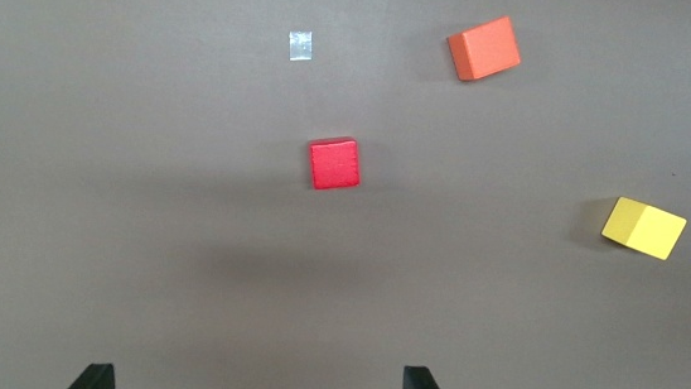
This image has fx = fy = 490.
Q1. How far does the red cube at [334, 163] sit from the yellow cube at [644, 229]? In millimetres, please. A rough figure will do. Number only.
A1. 338

Q2. Set the gripper width for the red cube at [334, 163]: how wide is it? In millimetres, please. A rough figure will do. Number only.
A2. 52

